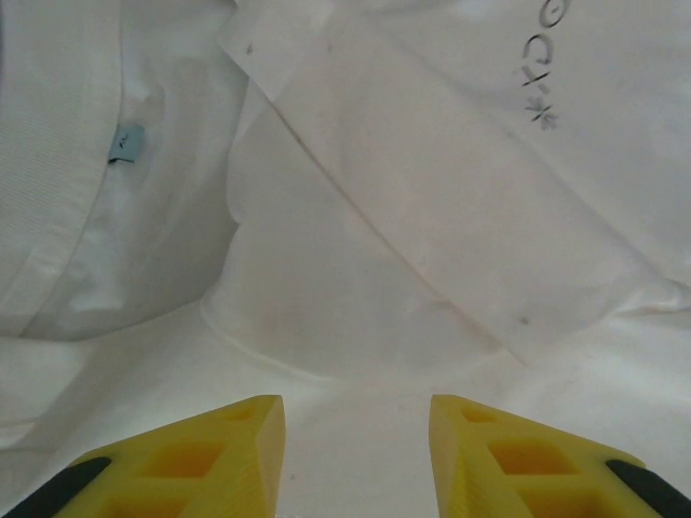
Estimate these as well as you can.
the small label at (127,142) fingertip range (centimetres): 12.3
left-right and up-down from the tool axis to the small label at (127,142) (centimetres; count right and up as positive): -8.1, 4.5
